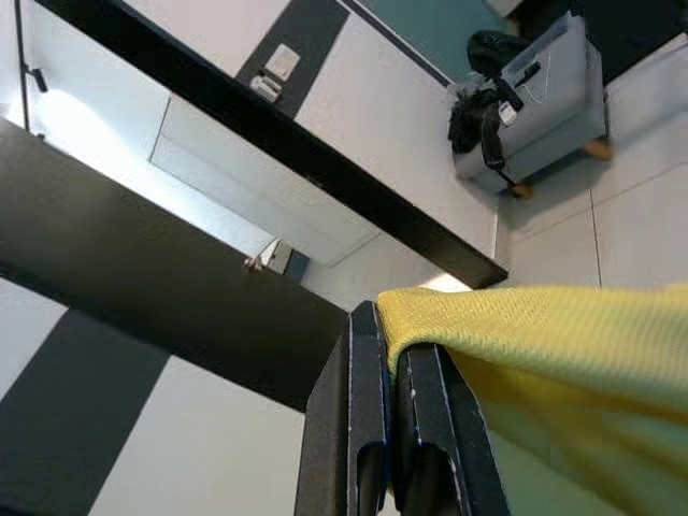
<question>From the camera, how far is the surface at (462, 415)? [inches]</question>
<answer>About 2.8 inches.</answer>
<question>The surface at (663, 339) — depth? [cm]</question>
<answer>About 8.1 centimeters.</answer>
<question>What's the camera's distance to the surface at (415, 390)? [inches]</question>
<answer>About 2.9 inches.</answer>
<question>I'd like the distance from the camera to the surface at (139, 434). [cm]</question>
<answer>About 75.9 centimeters.</answer>
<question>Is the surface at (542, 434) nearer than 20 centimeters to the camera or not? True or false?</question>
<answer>True.</answer>
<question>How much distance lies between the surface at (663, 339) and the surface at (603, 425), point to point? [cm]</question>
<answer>About 2.7 centimeters.</answer>
